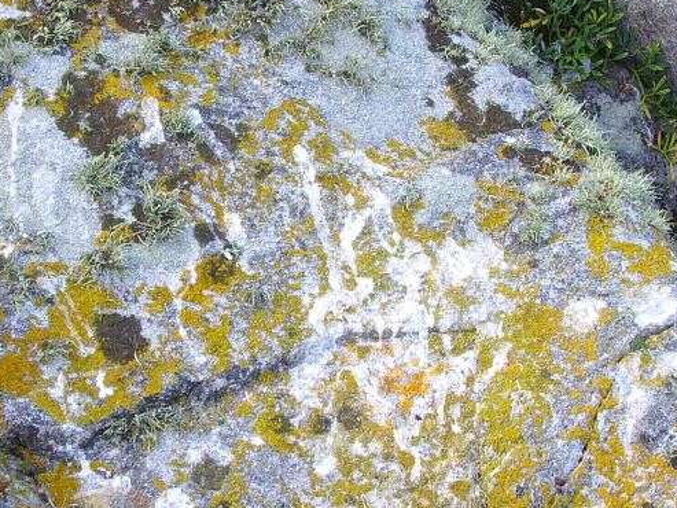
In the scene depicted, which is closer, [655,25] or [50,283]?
[50,283]

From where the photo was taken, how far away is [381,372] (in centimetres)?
413

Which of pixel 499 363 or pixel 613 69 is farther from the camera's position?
pixel 613 69

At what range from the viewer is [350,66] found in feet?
15.7

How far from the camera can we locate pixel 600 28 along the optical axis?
5.75 metres

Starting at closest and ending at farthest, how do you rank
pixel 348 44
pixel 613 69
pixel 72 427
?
pixel 72 427, pixel 348 44, pixel 613 69

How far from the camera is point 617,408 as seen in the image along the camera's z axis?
402 cm

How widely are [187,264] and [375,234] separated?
0.75 m

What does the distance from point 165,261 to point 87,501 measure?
3.13ft

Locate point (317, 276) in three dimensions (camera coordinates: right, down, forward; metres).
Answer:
(-0.08, 0.09, 4.28)

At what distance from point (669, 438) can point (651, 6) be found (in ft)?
8.53

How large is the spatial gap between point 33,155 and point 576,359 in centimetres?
223

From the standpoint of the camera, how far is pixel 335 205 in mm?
4431

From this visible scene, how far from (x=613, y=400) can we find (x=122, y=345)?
1792 mm

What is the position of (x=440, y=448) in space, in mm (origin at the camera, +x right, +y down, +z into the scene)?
(364, 702, 4010)

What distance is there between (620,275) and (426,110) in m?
1.08

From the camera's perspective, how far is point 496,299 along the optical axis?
14.0 feet

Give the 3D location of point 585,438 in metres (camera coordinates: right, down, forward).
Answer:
(0.87, 0.66, 3.98)

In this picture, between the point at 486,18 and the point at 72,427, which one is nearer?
the point at 72,427

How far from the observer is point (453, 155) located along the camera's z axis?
4.64m

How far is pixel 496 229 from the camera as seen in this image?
14.5ft

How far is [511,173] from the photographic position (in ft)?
15.1

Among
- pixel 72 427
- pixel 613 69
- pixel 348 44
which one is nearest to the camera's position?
pixel 72 427
